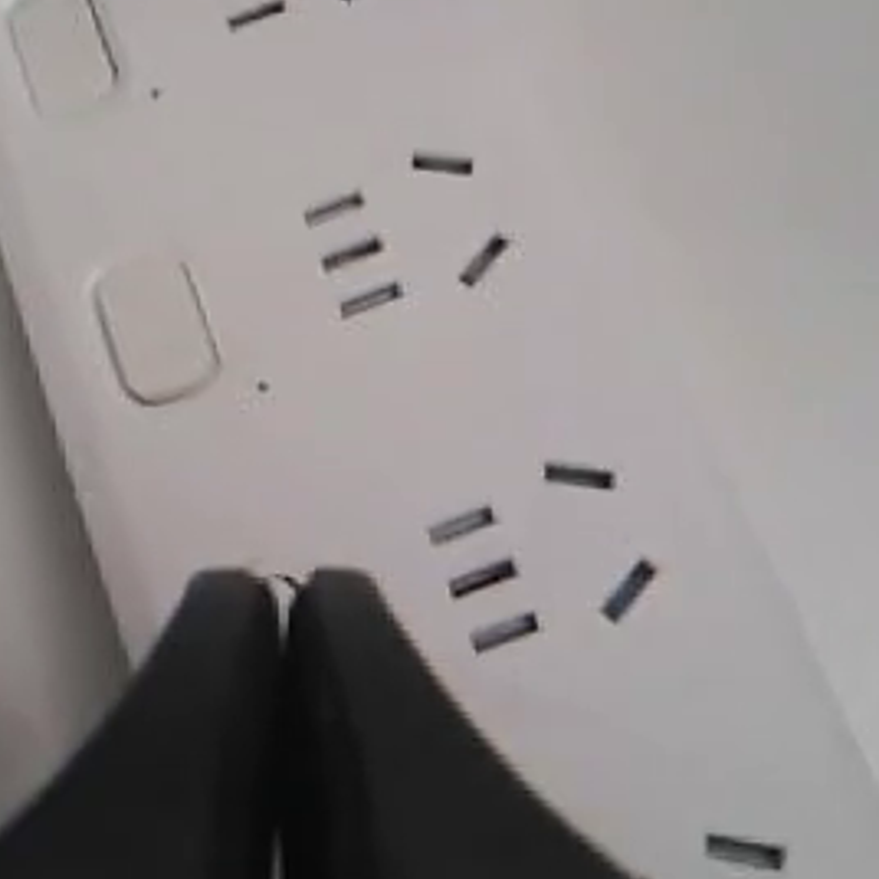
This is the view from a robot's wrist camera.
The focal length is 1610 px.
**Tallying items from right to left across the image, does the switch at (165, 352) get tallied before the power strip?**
no

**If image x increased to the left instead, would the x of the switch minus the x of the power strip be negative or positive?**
positive

